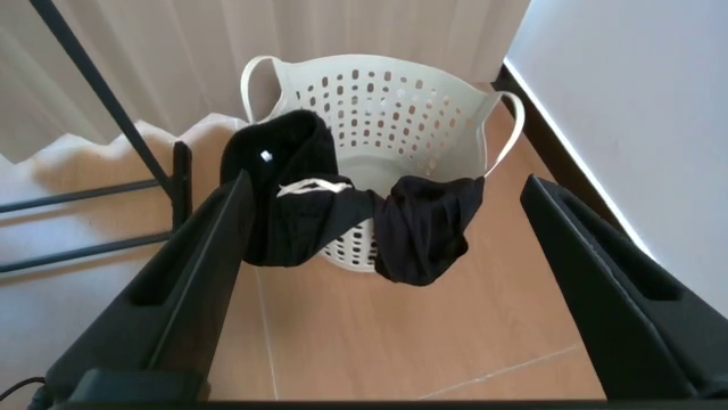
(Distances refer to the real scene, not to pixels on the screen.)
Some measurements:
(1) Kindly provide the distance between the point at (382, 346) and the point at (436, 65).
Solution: 0.798m
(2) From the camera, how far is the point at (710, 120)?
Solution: 0.649m
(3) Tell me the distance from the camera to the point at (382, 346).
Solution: 0.765m
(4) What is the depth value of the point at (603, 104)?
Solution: 0.845m
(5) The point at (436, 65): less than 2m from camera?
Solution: yep
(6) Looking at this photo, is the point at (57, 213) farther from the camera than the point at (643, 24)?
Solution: yep
